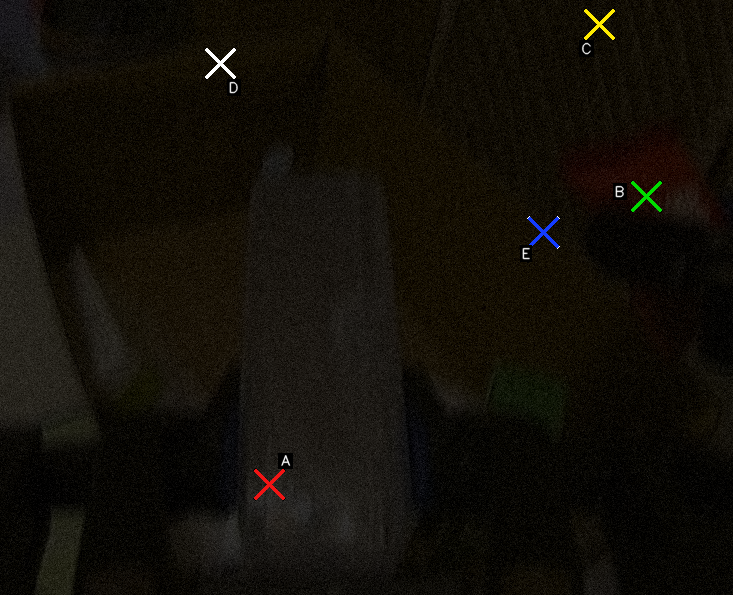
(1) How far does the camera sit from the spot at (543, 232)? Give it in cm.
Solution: 32.0 centimeters
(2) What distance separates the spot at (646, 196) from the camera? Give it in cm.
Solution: 19.3 centimeters
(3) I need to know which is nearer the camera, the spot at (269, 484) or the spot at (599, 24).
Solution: The spot at (269, 484)
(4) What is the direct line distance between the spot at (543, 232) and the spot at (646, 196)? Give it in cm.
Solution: 12.8 centimeters
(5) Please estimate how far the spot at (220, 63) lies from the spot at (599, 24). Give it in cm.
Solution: 51.2 centimeters
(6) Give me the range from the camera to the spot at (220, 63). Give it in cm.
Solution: 40.5 centimeters
